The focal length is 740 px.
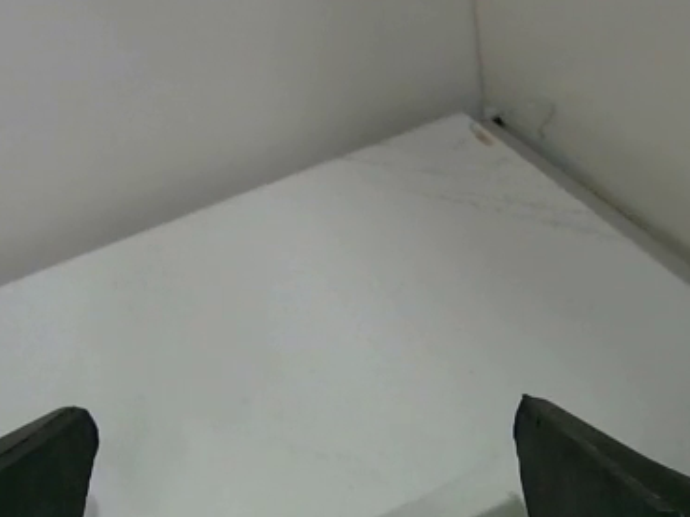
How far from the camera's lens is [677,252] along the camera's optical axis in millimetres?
549

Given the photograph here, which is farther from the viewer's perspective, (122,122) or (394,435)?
(122,122)

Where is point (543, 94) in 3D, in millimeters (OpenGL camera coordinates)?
(171, 140, -653)

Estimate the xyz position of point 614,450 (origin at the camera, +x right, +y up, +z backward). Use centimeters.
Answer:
(4.1, -2.9, -11.0)

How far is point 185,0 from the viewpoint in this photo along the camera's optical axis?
0.622 m

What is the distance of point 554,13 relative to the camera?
0.593m

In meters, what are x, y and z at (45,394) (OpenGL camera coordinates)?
(-0.215, -0.098, -0.517)

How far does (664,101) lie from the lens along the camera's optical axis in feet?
1.658

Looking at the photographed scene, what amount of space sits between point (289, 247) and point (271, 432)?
19.1 cm

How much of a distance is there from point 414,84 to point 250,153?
0.570 ft

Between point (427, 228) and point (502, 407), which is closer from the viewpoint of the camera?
point (502, 407)

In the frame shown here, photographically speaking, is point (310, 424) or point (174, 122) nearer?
point (310, 424)

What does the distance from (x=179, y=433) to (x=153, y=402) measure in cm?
3.9

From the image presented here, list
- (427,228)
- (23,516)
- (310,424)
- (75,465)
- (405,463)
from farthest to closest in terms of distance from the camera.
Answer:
(427,228) → (310,424) → (405,463) → (75,465) → (23,516)

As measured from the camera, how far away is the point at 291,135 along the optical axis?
0.711m

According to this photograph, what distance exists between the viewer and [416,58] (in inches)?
28.43

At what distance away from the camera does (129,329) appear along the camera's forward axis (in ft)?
1.829

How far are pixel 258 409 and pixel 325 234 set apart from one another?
7.32 inches

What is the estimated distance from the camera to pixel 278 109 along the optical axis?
695 millimetres

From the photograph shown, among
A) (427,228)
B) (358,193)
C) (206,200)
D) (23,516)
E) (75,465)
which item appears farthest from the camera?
(206,200)

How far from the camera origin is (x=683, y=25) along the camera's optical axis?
465 millimetres

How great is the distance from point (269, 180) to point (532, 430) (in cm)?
60.7

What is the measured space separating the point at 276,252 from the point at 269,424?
7.06 inches
